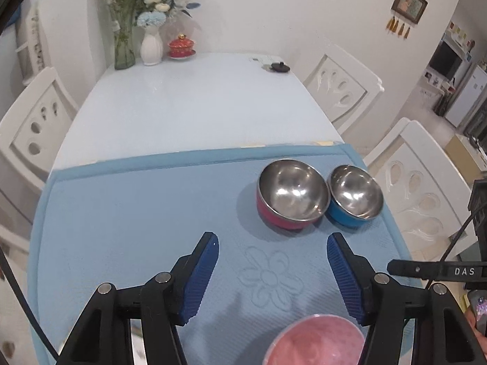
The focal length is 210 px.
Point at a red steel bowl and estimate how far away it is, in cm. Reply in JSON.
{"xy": [290, 194], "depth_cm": 36.5}
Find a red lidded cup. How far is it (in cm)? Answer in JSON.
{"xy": [181, 45], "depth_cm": 62.2}
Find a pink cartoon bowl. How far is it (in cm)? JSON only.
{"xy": [313, 355], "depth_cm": 22.4}
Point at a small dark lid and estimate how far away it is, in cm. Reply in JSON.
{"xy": [278, 68], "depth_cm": 74.6}
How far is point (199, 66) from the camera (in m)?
0.663
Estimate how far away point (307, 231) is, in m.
0.353
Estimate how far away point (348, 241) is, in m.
0.357
